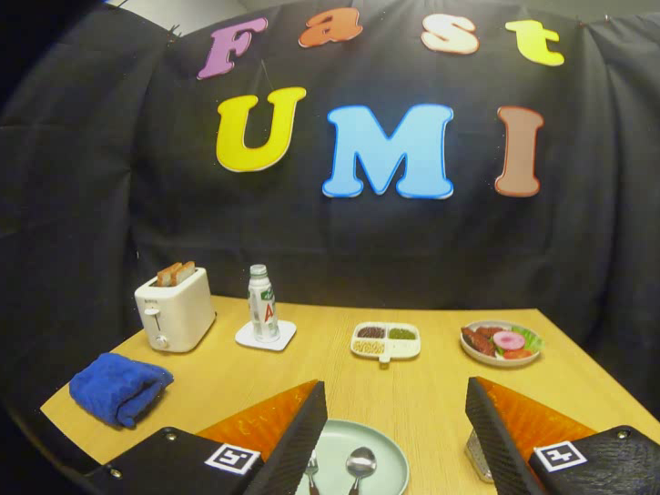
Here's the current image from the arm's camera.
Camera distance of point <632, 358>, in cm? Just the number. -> 46.4
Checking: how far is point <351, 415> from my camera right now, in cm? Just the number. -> 41.3
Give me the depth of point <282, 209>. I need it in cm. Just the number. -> 88.1
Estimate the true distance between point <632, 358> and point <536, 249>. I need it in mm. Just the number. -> 520
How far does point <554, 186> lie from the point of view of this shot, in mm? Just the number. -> 684
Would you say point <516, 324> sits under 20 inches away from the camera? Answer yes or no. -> no
